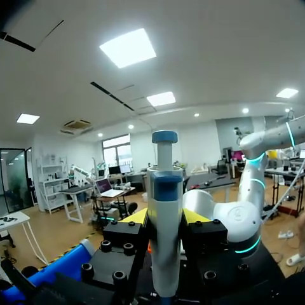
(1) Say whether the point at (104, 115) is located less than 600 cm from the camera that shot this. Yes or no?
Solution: yes
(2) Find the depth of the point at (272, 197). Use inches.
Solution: around 79.0 in
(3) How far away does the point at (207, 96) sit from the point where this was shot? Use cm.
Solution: around 305.2 cm
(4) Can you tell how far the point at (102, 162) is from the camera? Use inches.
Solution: around 138.1 in
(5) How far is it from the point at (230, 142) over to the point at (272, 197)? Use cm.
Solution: around 316.0 cm
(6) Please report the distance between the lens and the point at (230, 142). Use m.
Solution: around 4.790 m
